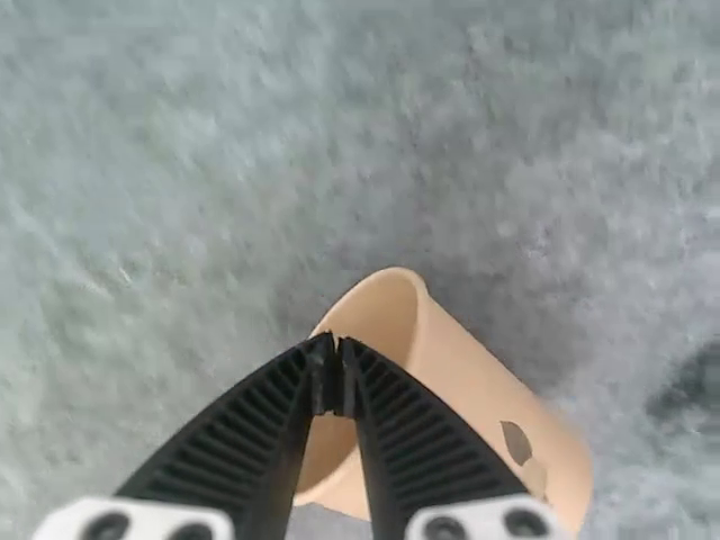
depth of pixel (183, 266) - 17.6 cm
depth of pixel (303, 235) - 17.4 cm
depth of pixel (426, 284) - 18.1 cm
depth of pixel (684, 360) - 19.3 cm
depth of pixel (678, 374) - 19.5 cm
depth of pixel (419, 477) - 8.7 cm
